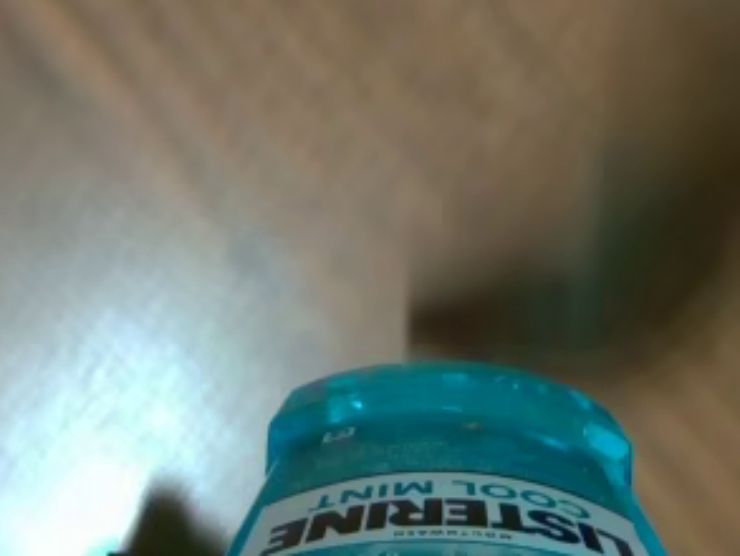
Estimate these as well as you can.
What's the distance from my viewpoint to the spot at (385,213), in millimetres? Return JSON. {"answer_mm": 234}
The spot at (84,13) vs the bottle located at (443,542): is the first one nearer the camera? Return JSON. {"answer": false}
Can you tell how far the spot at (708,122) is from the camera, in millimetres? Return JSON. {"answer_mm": 221}
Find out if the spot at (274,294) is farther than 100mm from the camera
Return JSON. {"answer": true}
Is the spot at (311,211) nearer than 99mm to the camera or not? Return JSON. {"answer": false}
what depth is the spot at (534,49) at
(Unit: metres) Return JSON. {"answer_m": 0.225}
